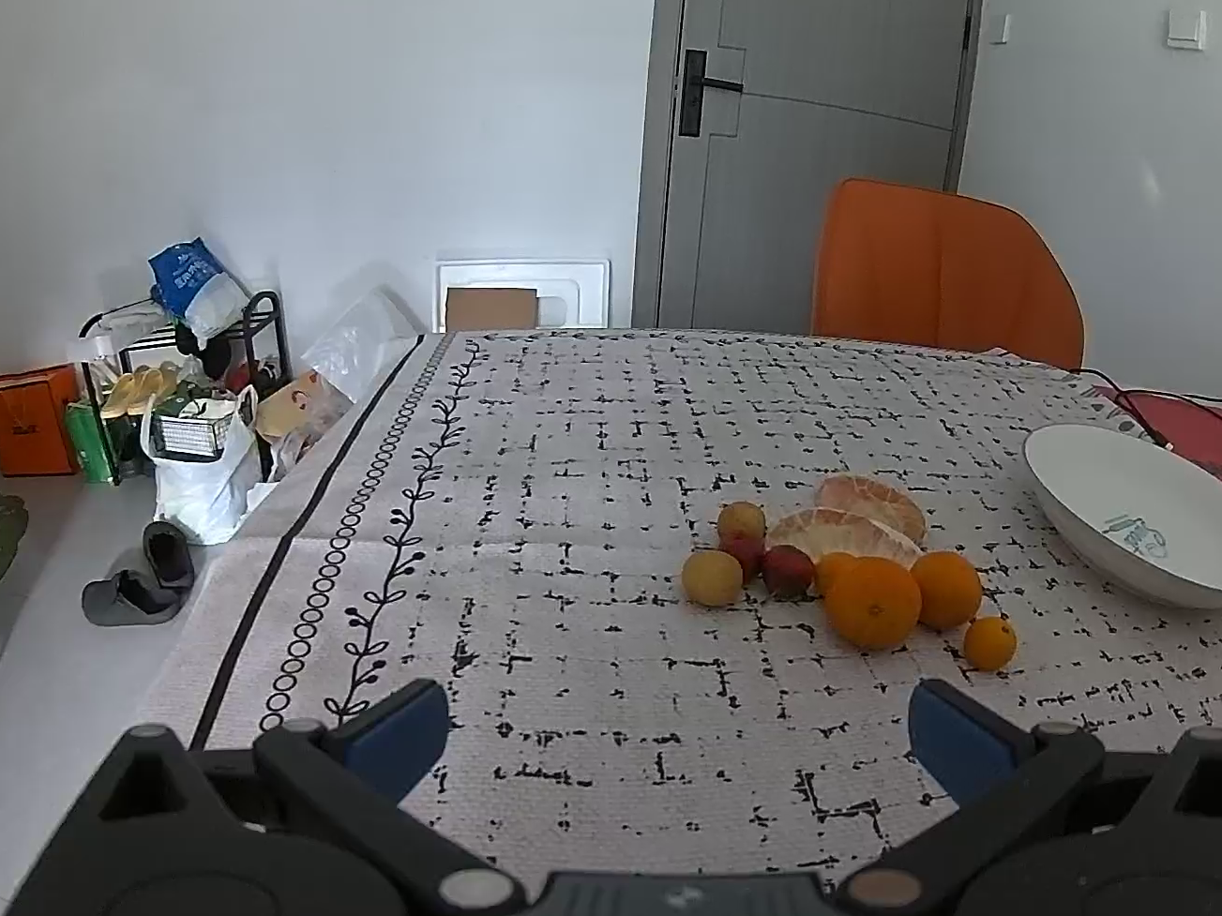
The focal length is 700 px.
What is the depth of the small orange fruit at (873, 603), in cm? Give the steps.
Real size ≈ 4.1 cm
Edges: (851, 642), (897, 563)
Apparent size = √((897 − 851)² + (642 − 563)²) = 91 px
Depth = focal length × real size / apparent size = 700 × 4.1 / 91 = 31.5 cm
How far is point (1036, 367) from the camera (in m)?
0.681
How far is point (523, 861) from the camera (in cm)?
20.2
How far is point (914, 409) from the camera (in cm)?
54.1
